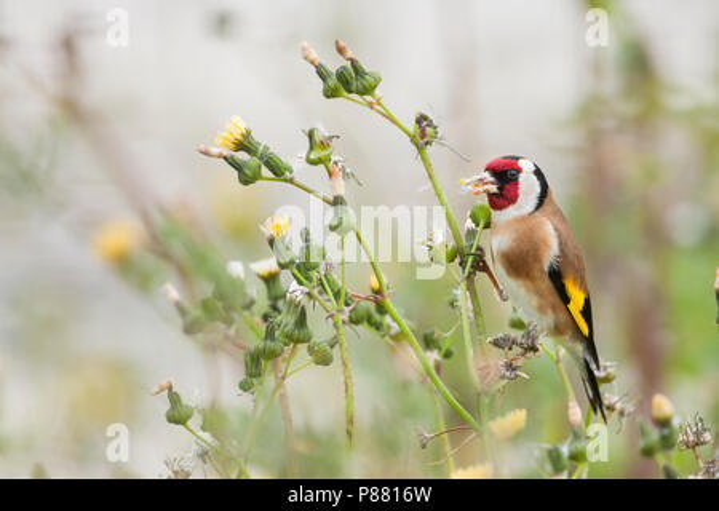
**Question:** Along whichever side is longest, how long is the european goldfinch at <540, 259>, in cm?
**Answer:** 11.8 cm

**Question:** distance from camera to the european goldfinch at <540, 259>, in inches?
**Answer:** 23.4 in

